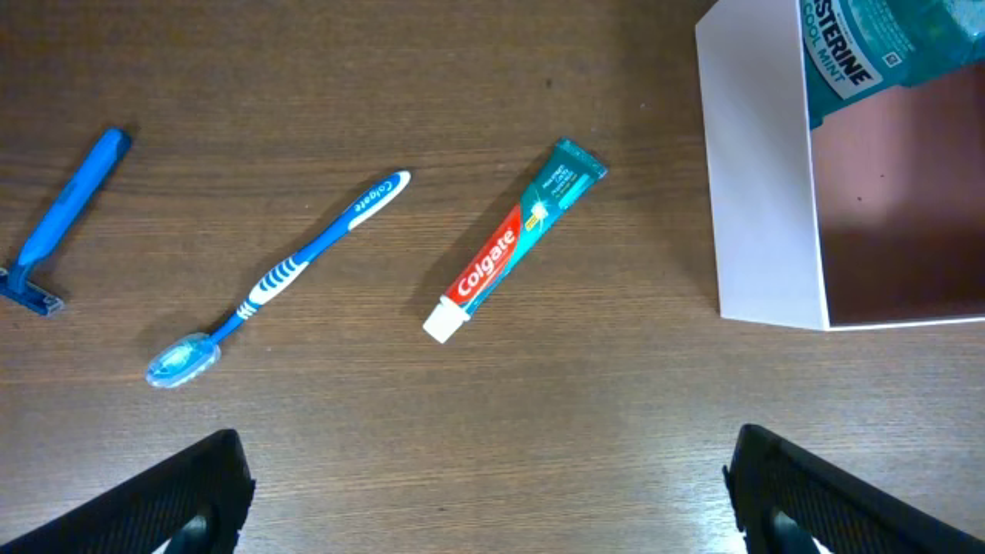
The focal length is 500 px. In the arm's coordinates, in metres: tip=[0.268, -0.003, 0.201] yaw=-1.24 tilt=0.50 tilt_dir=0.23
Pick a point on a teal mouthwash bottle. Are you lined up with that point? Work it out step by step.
Teal mouthwash bottle: pixel (881, 43)
Spot straight below the gripper: (472, 345)
Gap right in the picture ≈ 0.173 m
Gap up in the picture ≈ 0.139 m
Picture right, in the arm's axes = (cos(yaw), sin(yaw)) = (cos(-1.24), sin(-1.24)) = (0.325, -0.946)
Picture up, in the arm's axes = (-sin(yaw), cos(yaw)) = (0.946, 0.325)
Move = gap right × picture right + gap up × picture up = 0.173 × (0.325, -0.946) + 0.139 × (0.946, 0.325) = (0.188, -0.118) m
Goal = tip + move = (0.268, -0.003) + (0.188, -0.118) = (0.456, -0.121) m
Length of the move = √(0.188² + (-0.118)²) = 0.222 m
Lined up (within 0.02 m)? 0.222 ≥ 0.02, so no
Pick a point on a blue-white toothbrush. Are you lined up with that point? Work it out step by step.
Blue-white toothbrush: pixel (190, 356)
Spot straight below the gripper: (472, 345)
Gap right in the picture ≈ -0.160 m
Gap up in the picture ≈ -0.005 m
Picture right, in the arm's axes = (cos(yaw), sin(yaw)) = (cos(-1.24), sin(-1.24)) = (0.325, -0.946)
Picture up, in the arm's axes = (-sin(yaw), cos(yaw)) = (0.946, 0.325)
Move = gap right × picture right + gap up × picture up = -0.160 × (0.325, -0.946) + (-0.005) × (0.946, 0.325) = (-0.057, 0.150) m
Goal = tip + move = (0.268, -0.003) + (-0.057, 0.150) = (0.211, 0.147) m
Length of the move = √((-0.057)² + 0.150²) = 0.160 m
Lined up (within 0.02 m)? 0.160 ≥ 0.02, so no
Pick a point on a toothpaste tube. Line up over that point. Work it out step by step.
Toothpaste tube: pixel (573, 171)
Spot straight below the gripper: (472, 345)
Gap right in the picture ≈ 0.060 m
Gap up in the picture ≈ 0.106 m
Picture right, in the arm's axes = (cos(yaw), sin(yaw)) = (cos(-1.24), sin(-1.24)) = (0.325, -0.946)
Picture up, in the arm's axes = (-sin(yaw), cos(yaw)) = (0.946, 0.325)
Move = gap right × picture right + gap up × picture up = 0.060 × (0.325, -0.946) + 0.106 × (0.946, 0.325) = (0.120, -0.022) m
Goal = tip + move = (0.268, -0.003) + (0.120, -0.022) = (0.388, -0.025) m
Length of the move = √(0.120² + (-0.022)²) = 0.122 m
Lined up to begin with (within 0.02 m)? 0.122 ≥ 0.02, so no
